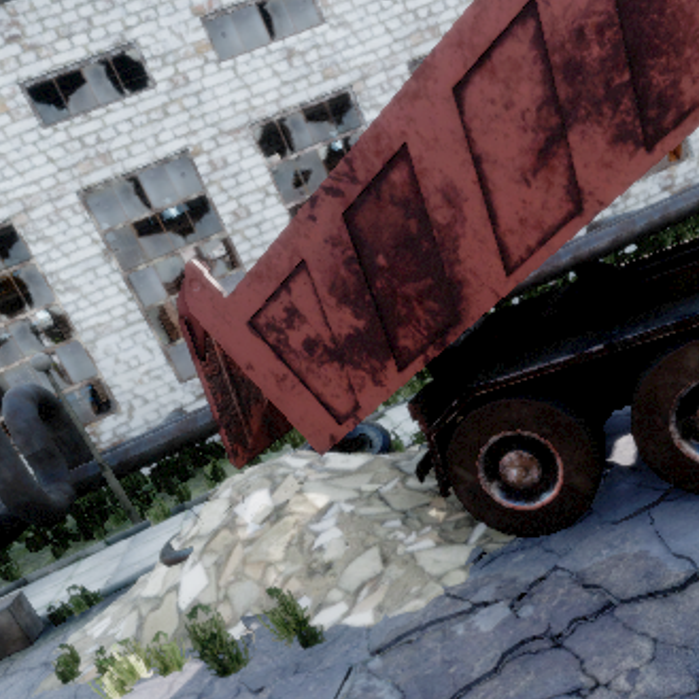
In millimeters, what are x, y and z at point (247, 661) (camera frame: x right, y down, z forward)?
(-876, 2702, 5632)

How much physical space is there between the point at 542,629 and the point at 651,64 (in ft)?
11.5

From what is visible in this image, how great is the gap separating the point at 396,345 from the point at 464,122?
1.62 m

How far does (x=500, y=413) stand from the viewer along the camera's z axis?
5303 millimetres

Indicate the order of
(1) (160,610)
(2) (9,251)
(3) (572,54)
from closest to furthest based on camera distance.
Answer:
(3) (572,54), (1) (160,610), (2) (9,251)

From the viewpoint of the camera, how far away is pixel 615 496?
555 centimetres

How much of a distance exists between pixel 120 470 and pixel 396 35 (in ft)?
43.0

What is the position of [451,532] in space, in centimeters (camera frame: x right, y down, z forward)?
(98, 174, 618)

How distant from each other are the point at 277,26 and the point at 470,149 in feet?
79.6

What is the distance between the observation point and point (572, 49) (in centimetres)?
433

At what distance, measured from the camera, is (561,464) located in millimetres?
5193

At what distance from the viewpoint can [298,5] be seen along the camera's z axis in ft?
78.1

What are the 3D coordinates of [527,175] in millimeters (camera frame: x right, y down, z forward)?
(1200, -1110, 4640)

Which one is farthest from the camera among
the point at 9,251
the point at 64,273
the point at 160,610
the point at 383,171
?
the point at 9,251

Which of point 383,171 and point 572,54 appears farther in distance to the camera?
point 383,171

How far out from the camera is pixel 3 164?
18.3 m

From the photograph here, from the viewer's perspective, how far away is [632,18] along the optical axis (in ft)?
13.7

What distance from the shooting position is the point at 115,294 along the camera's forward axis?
18.7 m

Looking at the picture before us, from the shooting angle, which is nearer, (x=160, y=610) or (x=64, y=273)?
(x=160, y=610)

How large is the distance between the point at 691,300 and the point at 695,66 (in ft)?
5.23

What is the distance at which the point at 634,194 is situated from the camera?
20462 mm

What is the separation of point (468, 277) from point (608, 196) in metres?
1.07
